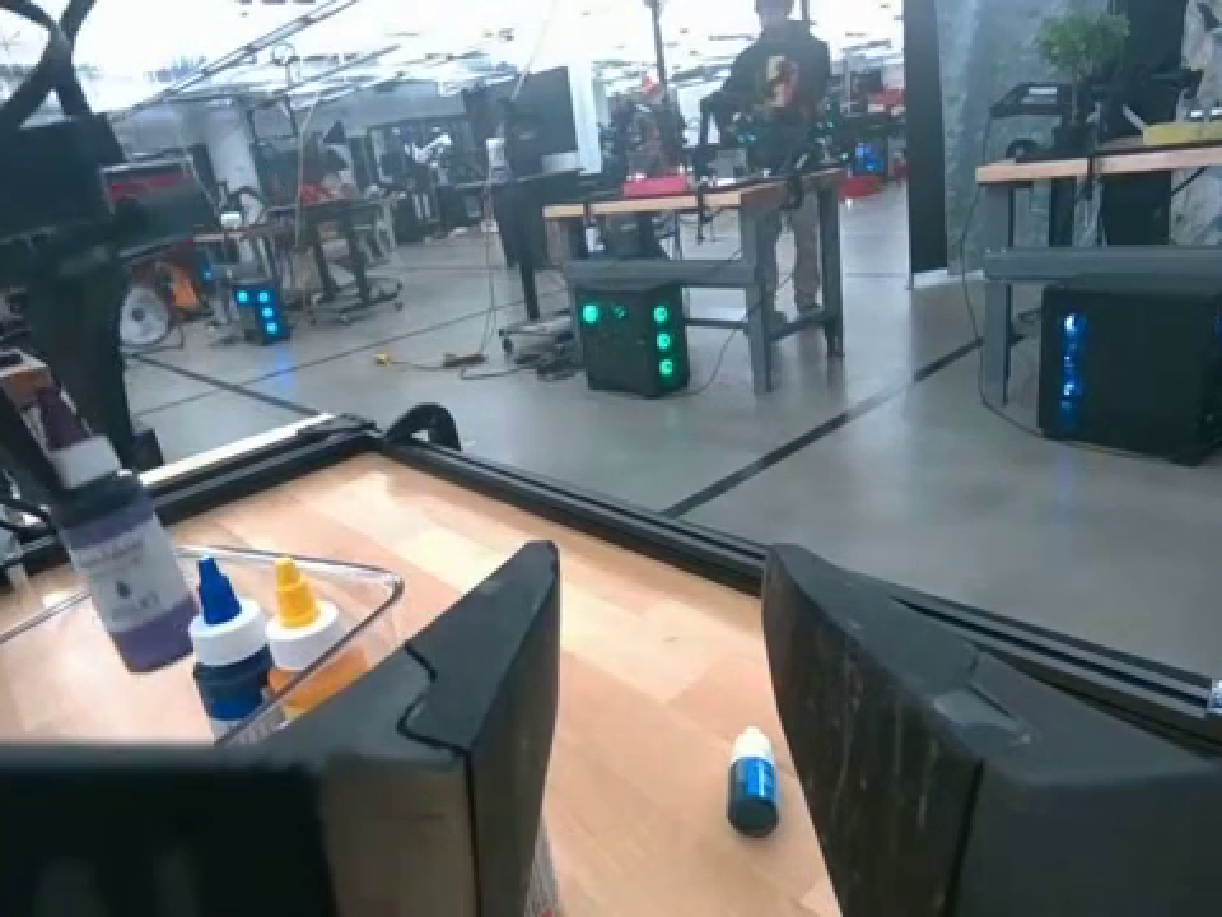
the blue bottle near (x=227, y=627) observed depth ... 12.3 inches
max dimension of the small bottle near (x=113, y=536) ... 4.7 inches
